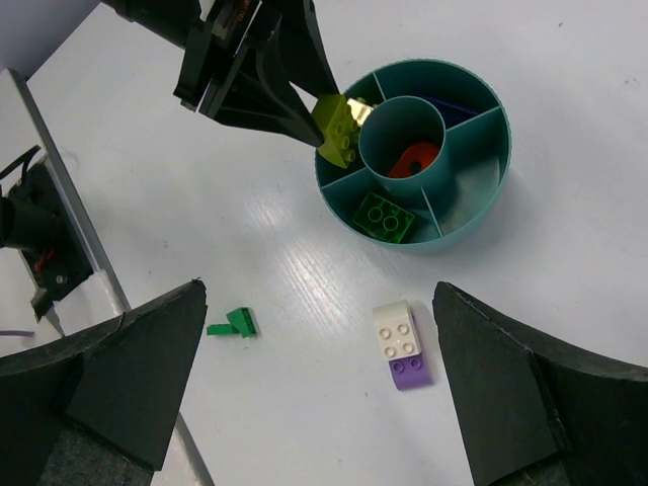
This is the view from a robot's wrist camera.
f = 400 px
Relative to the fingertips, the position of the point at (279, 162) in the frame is higher.
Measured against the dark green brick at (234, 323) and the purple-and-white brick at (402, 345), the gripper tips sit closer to the purple-and-white brick.
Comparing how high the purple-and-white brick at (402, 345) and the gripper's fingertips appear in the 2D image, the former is lower.
